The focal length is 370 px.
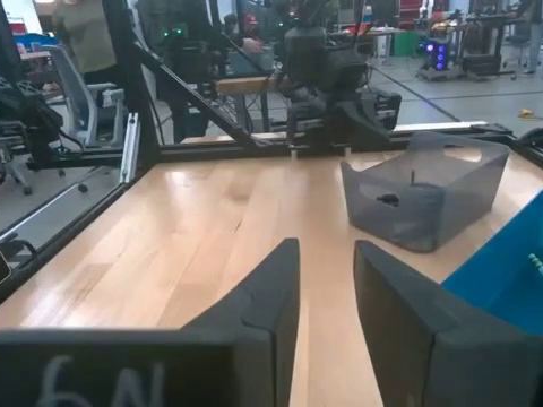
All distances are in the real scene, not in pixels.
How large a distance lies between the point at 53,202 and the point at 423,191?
3.045m

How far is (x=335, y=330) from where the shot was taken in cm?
32.5

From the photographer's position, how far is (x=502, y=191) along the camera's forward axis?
0.532 metres

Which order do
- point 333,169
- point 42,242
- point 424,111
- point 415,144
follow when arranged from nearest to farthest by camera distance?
1. point 42,242
2. point 415,144
3. point 333,169
4. point 424,111

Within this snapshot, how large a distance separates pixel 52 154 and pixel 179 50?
1.232m

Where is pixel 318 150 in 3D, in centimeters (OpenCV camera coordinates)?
(9.5, -10.5, 73.1)

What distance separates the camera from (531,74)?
4.547 meters

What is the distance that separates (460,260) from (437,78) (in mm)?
5118

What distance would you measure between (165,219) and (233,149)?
0.270 m

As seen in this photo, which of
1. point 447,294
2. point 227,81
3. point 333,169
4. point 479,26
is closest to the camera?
point 447,294

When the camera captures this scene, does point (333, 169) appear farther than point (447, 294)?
Yes

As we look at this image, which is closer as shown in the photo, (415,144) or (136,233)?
(136,233)

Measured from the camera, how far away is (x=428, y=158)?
556 mm

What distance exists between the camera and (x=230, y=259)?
0.438 metres

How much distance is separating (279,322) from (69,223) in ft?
1.860

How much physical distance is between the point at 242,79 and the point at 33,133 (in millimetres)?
1234

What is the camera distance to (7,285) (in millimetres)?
414

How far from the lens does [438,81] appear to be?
184.70 inches

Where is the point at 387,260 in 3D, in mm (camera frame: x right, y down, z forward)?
(28, 14, 87)

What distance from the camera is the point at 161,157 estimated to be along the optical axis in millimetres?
773

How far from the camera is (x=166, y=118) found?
84.0cm

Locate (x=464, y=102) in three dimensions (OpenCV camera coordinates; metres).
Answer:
(2.016, -1.057, 3.705)

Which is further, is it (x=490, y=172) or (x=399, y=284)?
(x=490, y=172)
